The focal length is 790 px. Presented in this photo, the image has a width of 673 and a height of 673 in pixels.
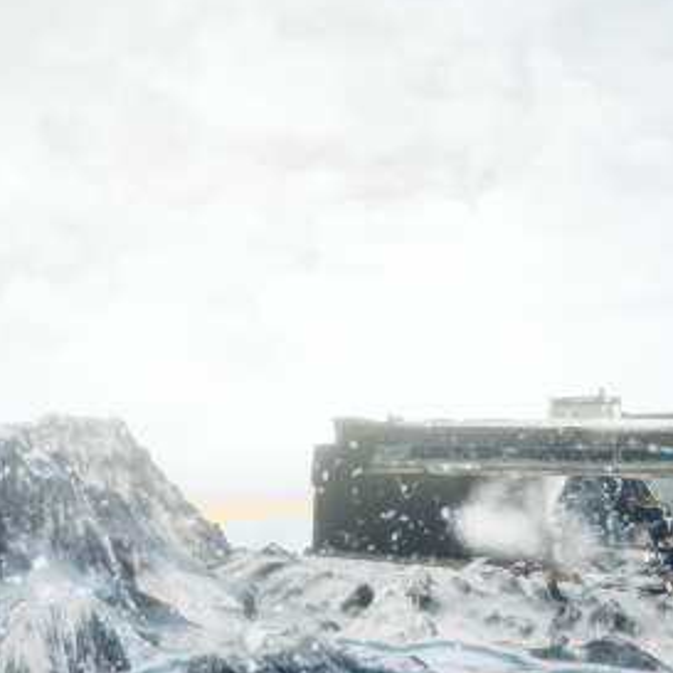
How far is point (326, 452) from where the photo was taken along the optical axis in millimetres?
33271

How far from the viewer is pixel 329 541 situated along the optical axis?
3192 centimetres

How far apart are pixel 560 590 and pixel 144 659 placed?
39.7 feet

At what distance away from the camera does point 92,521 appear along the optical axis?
24335 millimetres

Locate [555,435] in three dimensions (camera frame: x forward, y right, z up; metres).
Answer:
(31.07, 7.48, -3.16)

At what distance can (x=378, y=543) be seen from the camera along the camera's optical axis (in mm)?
31038

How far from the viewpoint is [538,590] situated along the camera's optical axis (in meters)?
24.7

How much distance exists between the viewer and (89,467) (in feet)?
94.4

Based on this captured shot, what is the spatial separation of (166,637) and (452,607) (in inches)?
317

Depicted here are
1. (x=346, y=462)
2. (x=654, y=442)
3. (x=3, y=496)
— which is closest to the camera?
(x=3, y=496)

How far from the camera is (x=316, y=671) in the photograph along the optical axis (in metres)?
16.7

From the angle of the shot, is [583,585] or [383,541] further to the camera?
[383,541]

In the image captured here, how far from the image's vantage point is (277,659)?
54.0 feet

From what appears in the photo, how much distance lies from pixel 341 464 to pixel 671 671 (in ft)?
46.0

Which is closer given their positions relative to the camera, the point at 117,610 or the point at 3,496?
the point at 117,610

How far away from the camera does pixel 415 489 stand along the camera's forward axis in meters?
30.6

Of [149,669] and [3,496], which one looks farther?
[3,496]

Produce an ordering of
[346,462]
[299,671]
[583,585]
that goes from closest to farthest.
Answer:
1. [299,671]
2. [583,585]
3. [346,462]

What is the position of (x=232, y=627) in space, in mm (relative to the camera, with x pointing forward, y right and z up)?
(23475, -3100, -7648)

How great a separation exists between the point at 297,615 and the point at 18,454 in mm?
9742

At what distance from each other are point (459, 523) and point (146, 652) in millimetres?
12975

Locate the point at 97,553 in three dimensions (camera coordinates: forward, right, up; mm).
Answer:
(23611, -7048, -6021)

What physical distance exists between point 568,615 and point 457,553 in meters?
6.51
